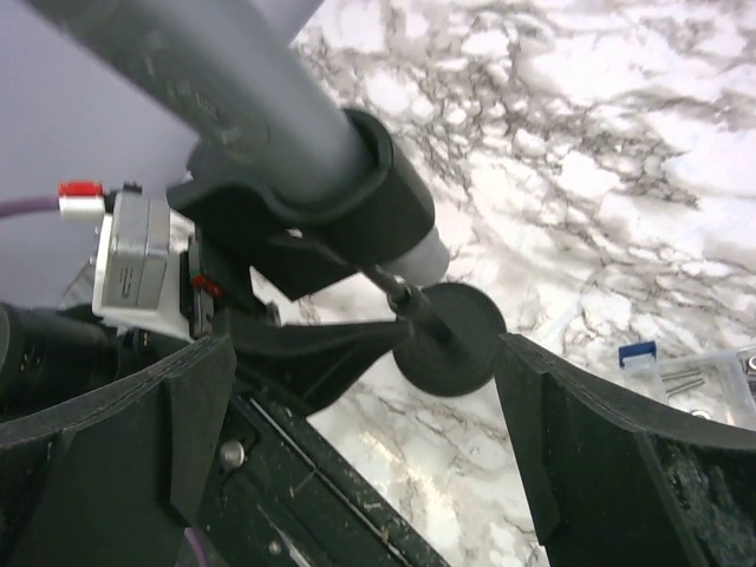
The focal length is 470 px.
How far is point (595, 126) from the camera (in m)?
0.457
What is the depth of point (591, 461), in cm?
8.3
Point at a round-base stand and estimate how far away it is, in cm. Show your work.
Position in the image: (450, 369)
Edge pixels: (428, 392), (479, 289)
Apparent size = √((479 − 428)² + (392 − 289)²) = 115 px
Physical size ≈ 10.7 cm
Depth = focal length × physical size ÷ apparent size = 470 × 10.7 ÷ 115 = 43.7 cm
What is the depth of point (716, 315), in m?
0.375
